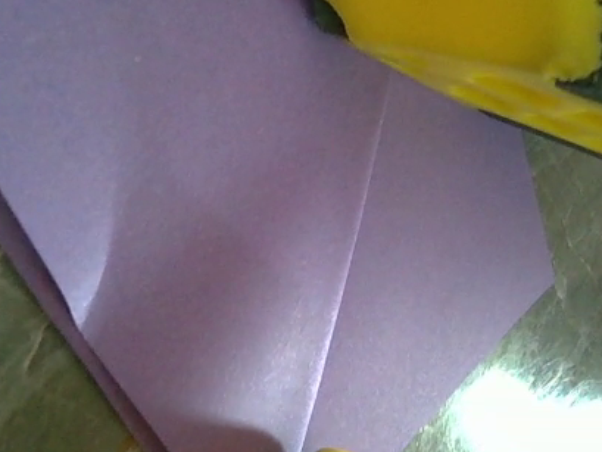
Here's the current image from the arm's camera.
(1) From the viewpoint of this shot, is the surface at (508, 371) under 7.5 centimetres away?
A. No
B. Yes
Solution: A
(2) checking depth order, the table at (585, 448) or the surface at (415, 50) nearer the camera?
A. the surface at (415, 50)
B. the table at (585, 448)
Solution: A
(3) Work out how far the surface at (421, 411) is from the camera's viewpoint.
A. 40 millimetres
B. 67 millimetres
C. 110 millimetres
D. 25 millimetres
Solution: C
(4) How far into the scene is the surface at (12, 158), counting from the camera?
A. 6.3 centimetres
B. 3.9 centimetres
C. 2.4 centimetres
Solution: A
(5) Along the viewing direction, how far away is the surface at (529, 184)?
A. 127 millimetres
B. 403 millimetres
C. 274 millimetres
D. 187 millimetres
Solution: A
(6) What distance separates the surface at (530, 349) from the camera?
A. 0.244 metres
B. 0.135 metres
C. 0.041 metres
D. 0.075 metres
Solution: B
